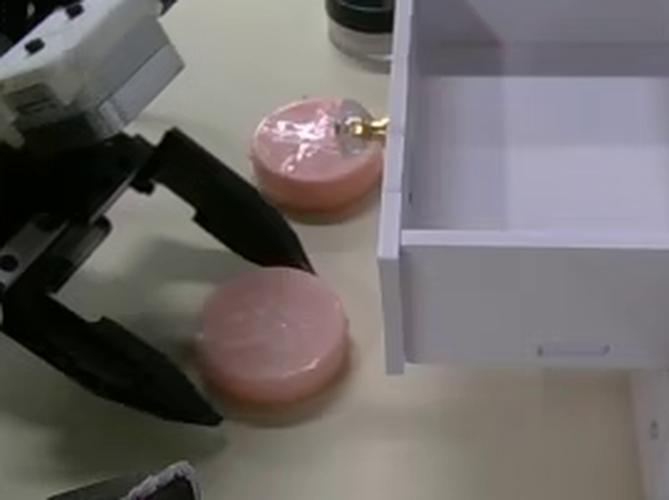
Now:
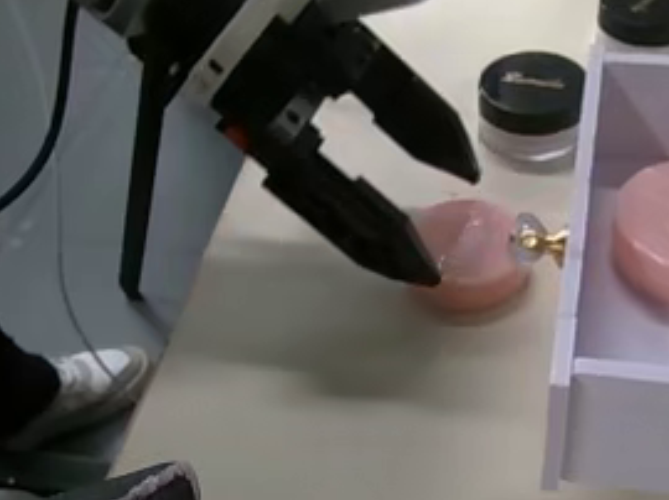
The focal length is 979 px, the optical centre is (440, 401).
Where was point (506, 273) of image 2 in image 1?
[355, 170]
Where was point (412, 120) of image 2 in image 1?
moved
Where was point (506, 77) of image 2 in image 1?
out of view
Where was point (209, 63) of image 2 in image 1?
moved
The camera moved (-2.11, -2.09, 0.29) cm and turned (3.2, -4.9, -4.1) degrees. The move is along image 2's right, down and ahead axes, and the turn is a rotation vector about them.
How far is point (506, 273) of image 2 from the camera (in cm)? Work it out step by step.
In image 1: (355, 170)
Lens distortion: small
Corrected for the turn = (355, 170) rotated by (-3.2, 4.9, 4.1) degrees = (454, 225)
Parallax in x = 454 - 506 = -52 px
Pixels from centre = 454 - 440 = 14 px
Depth = (focal length * move right - pixels from centre * move ahead) / parallax = (979 * (-2.11) - 14 * 0.29) / (-52) = (-2065.69 - 4.06) / (-52) = -2069.75 / (-52) = 39.8 cm
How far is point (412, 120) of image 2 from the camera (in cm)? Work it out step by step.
In image 1: it moved, so can't triangulate
Depth ≈ 39.9 cm
